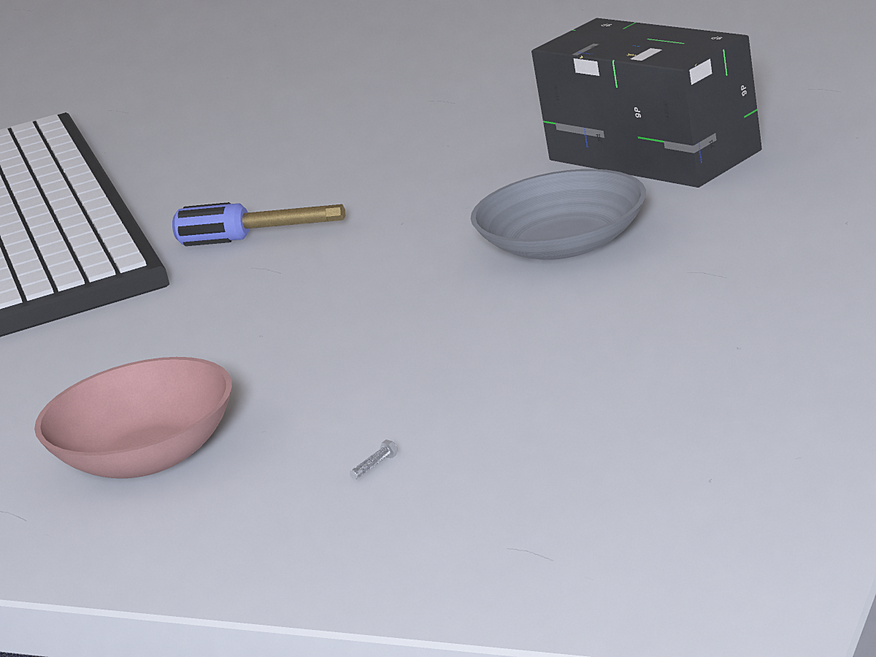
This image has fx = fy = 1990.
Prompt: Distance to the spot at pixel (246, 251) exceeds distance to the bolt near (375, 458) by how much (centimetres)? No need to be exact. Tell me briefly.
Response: Estimated 28 cm.

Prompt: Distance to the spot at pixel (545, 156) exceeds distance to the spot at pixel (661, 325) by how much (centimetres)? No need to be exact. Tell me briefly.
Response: Estimated 25 cm.

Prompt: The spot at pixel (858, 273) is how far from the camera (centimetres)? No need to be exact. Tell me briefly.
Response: Maybe 104 cm.

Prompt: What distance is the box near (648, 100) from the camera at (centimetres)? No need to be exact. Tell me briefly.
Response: Depth: 118 cm.

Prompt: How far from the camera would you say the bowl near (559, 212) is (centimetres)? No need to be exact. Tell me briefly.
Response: Around 117 cm.

